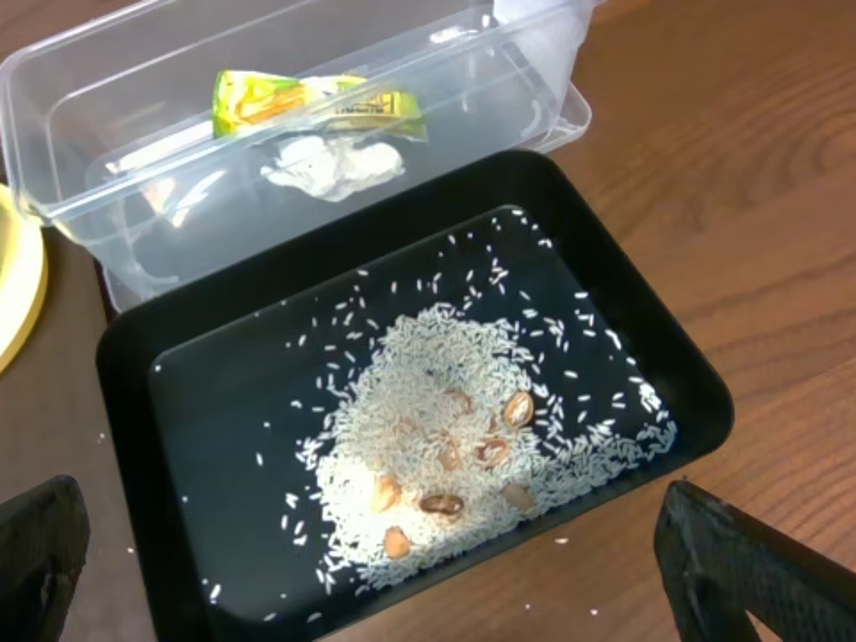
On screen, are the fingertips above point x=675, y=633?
Yes.
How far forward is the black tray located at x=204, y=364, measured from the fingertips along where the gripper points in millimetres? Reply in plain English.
The approach-axis offset between the TCP and the black tray is 216 mm.
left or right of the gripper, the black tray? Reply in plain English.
With respect to the fingers, the black tray is located on the left.
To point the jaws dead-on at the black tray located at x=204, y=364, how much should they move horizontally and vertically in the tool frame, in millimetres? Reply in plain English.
In the gripper's own frame, pointing the fingers straight at the black tray located at x=204, y=364 calls for a shift of 92 mm to the left and 89 mm down.
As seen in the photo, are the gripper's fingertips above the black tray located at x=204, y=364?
No.
